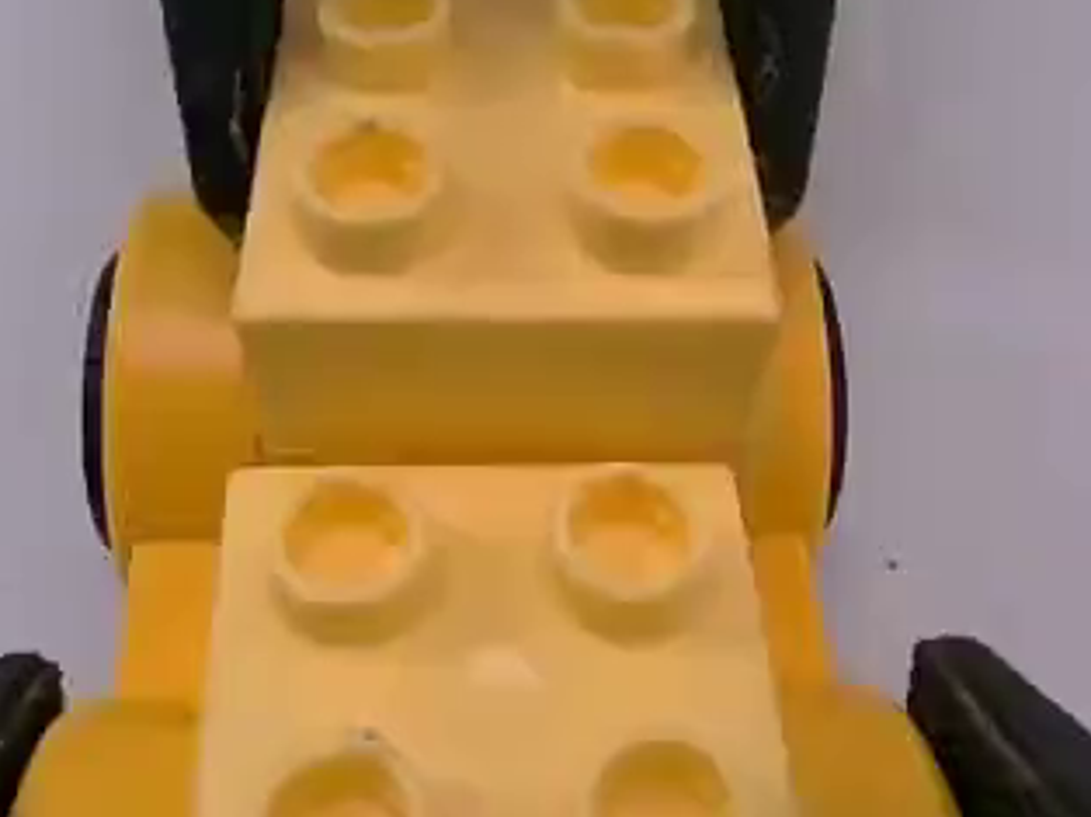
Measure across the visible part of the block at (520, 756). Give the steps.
True size ~ 3.1 cm
Opposite edges: (203, 756), (783, 756)
Size in the image = 783 - 203 = 580 px
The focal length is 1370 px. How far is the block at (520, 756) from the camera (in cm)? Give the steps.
Distance = focal length * true size / size in the image = 1370 * 3.1 / 580 = 7.3 cm
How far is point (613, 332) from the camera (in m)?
0.083
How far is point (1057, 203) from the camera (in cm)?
16.1
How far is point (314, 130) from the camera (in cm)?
9.0
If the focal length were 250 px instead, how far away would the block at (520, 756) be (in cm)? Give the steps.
Distance = focal length * true size / size in the image = 250 * 3.1 / 580 = 1.3 cm
